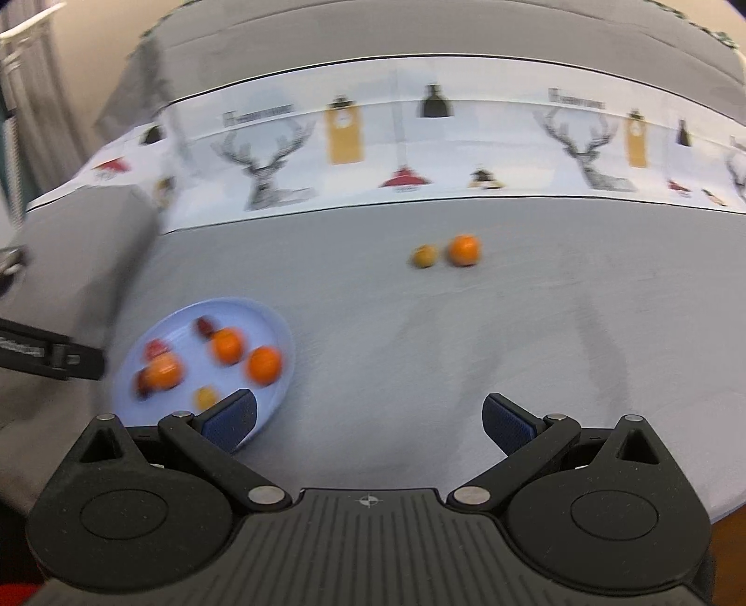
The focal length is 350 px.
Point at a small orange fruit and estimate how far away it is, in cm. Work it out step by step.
Pixel: (226, 344)
Edge pixels: (227, 327), (227, 365)
Size in the image = 365 - 327 = 38 px
True size ≈ 3.7 cm
Depth = focal length × true size / size in the image = 350 × 3.7 / 38 = 34.1 cm
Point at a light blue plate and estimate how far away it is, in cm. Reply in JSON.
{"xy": [260, 325], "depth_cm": 34.6}
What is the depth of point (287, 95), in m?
0.53
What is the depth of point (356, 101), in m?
0.54
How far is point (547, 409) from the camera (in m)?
0.26
